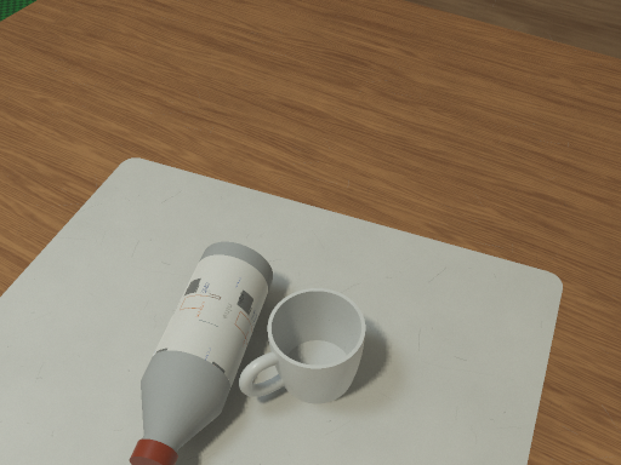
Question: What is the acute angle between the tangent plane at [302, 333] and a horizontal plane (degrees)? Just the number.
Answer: 80

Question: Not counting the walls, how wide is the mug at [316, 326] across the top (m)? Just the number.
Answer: 0.07

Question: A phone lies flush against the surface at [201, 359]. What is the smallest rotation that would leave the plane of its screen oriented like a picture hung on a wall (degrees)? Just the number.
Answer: 65

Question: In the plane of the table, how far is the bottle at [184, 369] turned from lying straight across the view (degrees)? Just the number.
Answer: 75

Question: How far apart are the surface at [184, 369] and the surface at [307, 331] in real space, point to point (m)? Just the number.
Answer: 0.12

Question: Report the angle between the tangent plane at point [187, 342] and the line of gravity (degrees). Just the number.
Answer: 88

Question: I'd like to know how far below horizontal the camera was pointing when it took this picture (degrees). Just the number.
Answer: 47

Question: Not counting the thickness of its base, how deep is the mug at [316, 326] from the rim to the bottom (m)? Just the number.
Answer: 0.06

